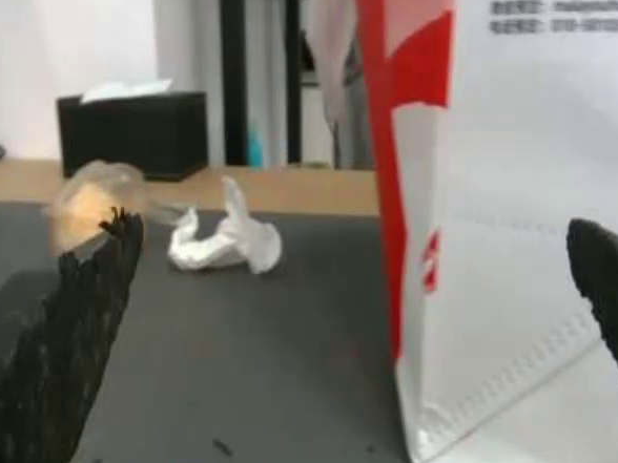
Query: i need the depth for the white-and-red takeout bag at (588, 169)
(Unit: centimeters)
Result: 20.7 cm
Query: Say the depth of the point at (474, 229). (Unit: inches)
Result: 9.0 in
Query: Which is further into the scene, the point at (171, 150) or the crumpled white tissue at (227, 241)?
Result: The point at (171, 150)
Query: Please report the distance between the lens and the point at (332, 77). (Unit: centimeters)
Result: 38.5 cm
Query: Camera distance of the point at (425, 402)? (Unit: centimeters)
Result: 24.8 cm
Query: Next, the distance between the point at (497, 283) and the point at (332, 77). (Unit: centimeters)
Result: 20.1 cm
